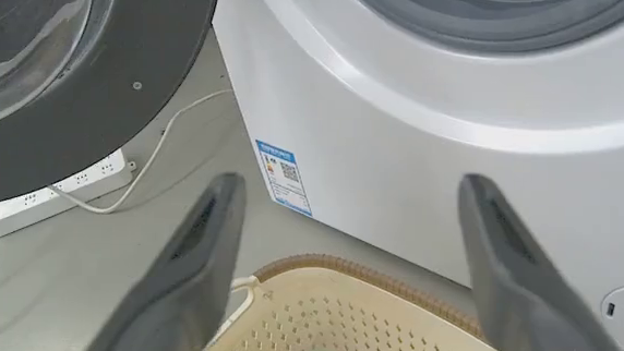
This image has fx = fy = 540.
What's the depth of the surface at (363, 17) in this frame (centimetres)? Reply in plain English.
The camera is 47.7 cm from the surface at (363, 17).

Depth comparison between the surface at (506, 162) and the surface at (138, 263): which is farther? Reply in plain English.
The surface at (138, 263) is farther.

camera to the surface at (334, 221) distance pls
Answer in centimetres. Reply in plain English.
69.0 cm.

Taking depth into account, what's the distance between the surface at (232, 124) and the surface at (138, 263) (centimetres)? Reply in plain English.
Around 34.9 cm, point to point.

